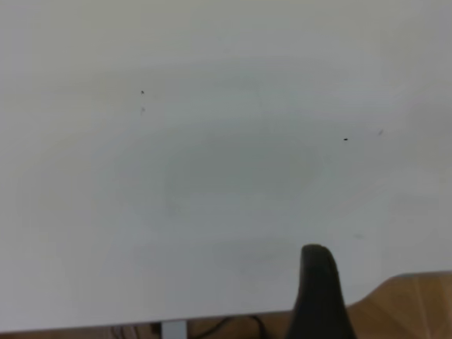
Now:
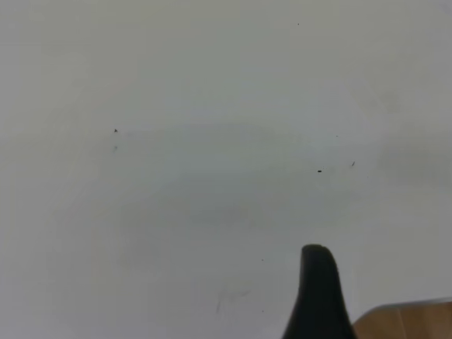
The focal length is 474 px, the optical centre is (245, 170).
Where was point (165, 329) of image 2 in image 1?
[191, 287]
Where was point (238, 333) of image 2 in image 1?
[259, 293]
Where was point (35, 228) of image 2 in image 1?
[65, 187]
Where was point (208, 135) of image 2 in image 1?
[233, 98]
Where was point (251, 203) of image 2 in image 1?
[275, 169]
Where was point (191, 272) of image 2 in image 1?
[215, 235]
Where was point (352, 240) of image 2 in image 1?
[374, 208]
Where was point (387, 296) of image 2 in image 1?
[406, 264]
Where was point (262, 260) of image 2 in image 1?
[285, 225]
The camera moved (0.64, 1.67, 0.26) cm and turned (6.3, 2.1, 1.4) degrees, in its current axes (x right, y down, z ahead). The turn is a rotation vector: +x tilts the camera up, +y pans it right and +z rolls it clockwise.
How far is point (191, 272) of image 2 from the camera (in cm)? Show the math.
Match in image 1: (215, 235)
Lens distortion: small
Corrected for the turn = (215, 235) rotated by (-6.3, -2.1, -1.4) degrees = (199, 290)
Parallax in y = 290 - 272 = 18 px
Pixels from centre = 290 - 170 = 120 px
Depth = (focal length · move down - pixels from centre · move ahead) / parallax = (474 · 1.67 - 120 · 0.26) / 18 = (791.58 - 31.2) / 18 = 760.38 / 18 = 42.2 cm
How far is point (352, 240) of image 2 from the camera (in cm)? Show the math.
Match in image 1: (374, 208)
Lens distortion: small
Corrected for the turn = (374, 208) rotated by (-6.3, -2.1, -1.4) degrees = (359, 258)
Parallax in y = 258 - 240 = 18 px
Pixels from centre = 258 - 170 = 88 px
Depth = (focal length · move down - pixels from centre · move ahead) / parallax = (474 · 1.67 - 88 · 0.26) / 18 = (791.58 - 22.88) / 18 = 768.7 / 18 = 42.7 cm
